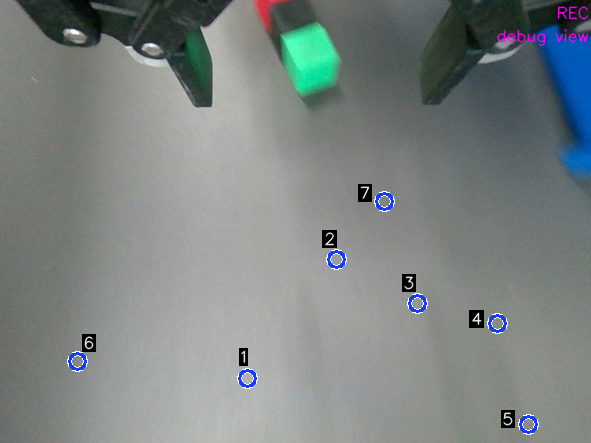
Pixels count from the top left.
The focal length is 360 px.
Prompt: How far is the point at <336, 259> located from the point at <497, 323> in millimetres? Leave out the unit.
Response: 131

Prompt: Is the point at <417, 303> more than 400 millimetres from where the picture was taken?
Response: No

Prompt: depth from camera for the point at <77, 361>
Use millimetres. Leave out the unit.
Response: 263

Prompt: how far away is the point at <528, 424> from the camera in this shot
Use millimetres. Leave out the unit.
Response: 255

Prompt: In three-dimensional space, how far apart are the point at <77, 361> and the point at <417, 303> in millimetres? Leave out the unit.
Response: 259

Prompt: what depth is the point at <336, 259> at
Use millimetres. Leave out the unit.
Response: 282

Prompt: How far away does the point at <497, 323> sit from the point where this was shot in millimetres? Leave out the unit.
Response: 271

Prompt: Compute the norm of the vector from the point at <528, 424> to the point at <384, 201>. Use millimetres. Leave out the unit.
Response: 191

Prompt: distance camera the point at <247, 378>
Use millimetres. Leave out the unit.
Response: 263

